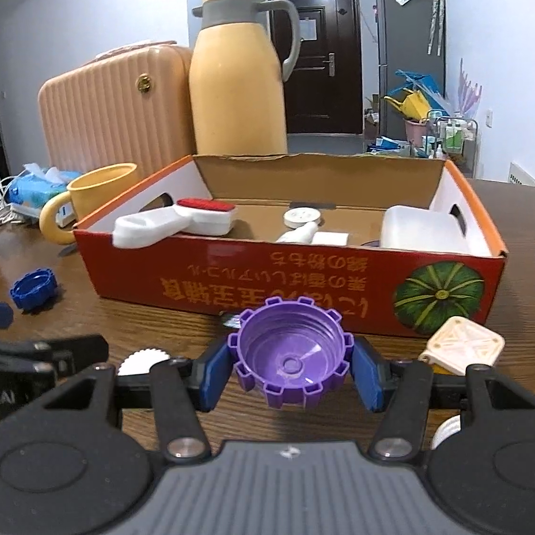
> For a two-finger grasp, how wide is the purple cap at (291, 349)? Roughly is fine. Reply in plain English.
Just about 5 cm.
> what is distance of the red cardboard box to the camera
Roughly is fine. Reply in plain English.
Estimated at 21 cm.
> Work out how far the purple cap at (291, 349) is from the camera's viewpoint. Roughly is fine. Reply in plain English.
About 15 cm.
